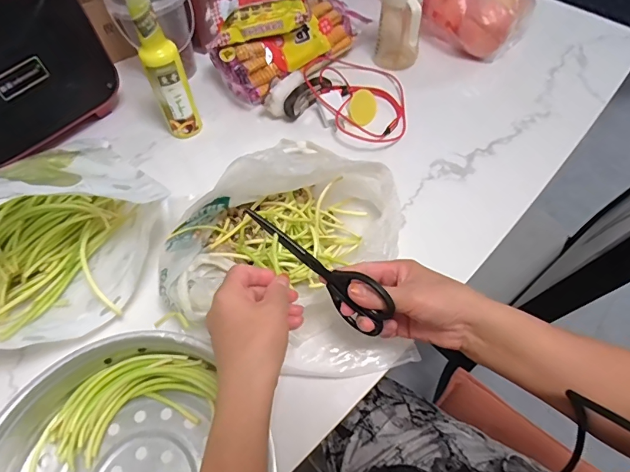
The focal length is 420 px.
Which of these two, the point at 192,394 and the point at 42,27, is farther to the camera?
the point at 42,27

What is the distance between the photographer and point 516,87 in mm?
727

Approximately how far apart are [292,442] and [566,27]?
0.852 metres

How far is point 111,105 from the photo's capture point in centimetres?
70.6

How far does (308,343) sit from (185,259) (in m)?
0.165

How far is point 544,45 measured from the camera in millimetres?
753

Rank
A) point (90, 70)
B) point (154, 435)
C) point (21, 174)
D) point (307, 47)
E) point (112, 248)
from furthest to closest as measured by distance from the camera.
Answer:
point (307, 47) → point (90, 70) → point (112, 248) → point (21, 174) → point (154, 435)

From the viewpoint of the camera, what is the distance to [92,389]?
430 mm

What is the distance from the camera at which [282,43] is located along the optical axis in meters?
0.686

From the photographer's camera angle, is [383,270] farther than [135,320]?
No

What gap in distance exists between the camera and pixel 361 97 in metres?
0.667

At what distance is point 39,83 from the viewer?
581 millimetres

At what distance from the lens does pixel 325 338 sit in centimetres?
46.1

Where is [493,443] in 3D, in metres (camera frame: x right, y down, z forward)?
(0.223, 0.260, 0.525)

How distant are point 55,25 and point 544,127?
713 mm

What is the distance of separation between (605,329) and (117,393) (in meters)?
1.490

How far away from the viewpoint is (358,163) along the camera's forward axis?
47.9 centimetres

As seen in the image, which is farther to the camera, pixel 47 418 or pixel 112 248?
pixel 112 248

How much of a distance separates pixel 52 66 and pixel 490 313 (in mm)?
639

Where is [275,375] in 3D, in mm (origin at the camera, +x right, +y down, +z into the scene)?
(-28, 100, 299)

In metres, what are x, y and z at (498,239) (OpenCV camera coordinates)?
(0.262, 0.005, 0.598)

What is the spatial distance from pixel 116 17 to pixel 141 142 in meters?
0.190

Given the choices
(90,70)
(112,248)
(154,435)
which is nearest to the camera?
(154,435)
